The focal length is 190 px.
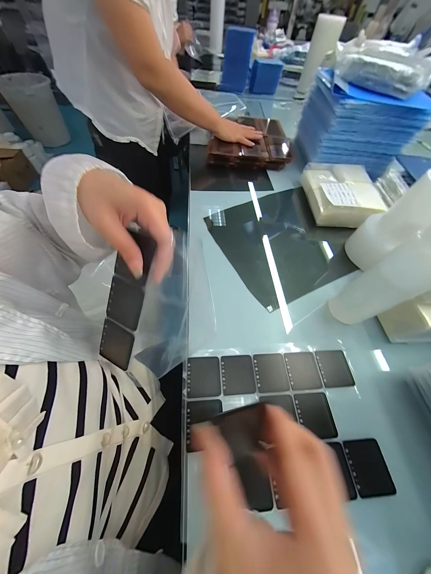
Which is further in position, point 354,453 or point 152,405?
point 152,405

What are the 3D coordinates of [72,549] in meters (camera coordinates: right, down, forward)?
(-0.131, 0.240, 0.170)

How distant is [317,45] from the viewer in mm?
894

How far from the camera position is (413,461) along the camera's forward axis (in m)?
0.282

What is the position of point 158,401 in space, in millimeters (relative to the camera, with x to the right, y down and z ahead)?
(-107, 215, 350)

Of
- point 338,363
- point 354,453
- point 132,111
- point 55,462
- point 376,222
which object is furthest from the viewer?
point 132,111

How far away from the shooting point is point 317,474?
0.412 feet

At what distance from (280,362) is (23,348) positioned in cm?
32.2

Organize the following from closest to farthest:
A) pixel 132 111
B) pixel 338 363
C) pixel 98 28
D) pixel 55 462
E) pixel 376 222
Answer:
pixel 55 462, pixel 338 363, pixel 376 222, pixel 98 28, pixel 132 111

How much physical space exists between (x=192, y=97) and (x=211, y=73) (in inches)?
40.28

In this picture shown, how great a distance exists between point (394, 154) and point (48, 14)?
0.989 m

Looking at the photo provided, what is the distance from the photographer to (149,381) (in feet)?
1.211

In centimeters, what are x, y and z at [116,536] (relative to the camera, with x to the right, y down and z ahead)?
(-12.2, 30.7, 22.9)

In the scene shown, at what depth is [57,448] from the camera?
0.190m

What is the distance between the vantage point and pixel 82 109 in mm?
591

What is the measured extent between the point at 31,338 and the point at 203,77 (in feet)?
5.585

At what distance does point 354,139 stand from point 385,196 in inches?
7.34

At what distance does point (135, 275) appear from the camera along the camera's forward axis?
7.89 inches

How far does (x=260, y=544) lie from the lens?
3.94 inches

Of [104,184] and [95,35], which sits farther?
[95,35]

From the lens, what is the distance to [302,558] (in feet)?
0.308

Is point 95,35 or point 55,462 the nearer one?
point 55,462

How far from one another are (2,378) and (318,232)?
2.033ft
